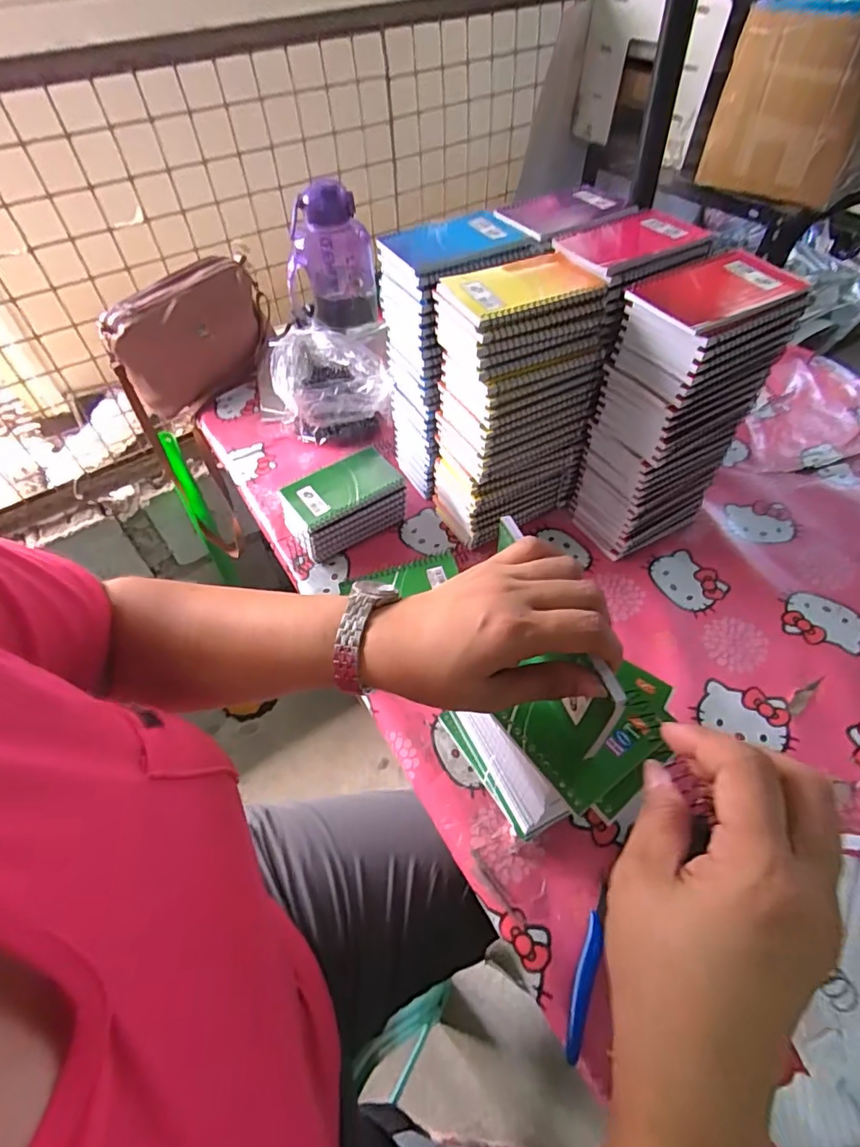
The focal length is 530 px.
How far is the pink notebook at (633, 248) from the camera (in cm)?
51.4
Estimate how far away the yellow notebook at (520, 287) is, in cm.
48.0
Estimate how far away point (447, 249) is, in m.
0.522
